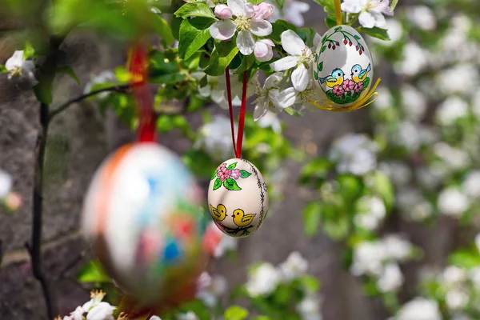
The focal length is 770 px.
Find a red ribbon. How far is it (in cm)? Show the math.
Position in the image: (142, 93)
Edge pixels: (137, 43), (148, 142)
Apparent size = sqrt((148 - 137)^2 + (142 - 43)^2) = 100 px
True size ≈ 4.3 cm
Depth = focal length * true size / apparent size = 770 * 4.3 / 100 = 33.1 cm
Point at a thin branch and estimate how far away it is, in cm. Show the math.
Position in the image: (85, 97)
Edge pixels: (49, 114), (130, 85)
Apparent size = sqrt((130 - 49)^2 + (114 - 85)^2) = 86 px
True size ≈ 5.2 cm
Depth = focal length * true size / apparent size = 770 * 5.2 / 86 = 46.6 cm
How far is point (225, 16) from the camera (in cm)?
36.6
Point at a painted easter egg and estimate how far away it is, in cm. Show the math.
Position in the image: (147, 222)
Edge pixels: (128, 145), (166, 300)
Apparent size = sqrt((166 - 128)^2 + (300 - 145)^2) = 160 px
True size ≈ 6.8 cm
Depth = focal length * true size / apparent size = 770 * 6.8 / 160 = 32.7 cm
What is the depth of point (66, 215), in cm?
56.1
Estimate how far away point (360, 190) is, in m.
0.67
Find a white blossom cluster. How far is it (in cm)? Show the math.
Position in the image: (382, 261)
Edge pixels: (350, 269), (411, 253)
Apparent size = sqrt((411 - 350)^2 + (269 - 253)^2) = 63 px
True size ≈ 6.7 cm
Depth = focal length * true size / apparent size = 770 * 6.7 / 63 = 81.9 cm
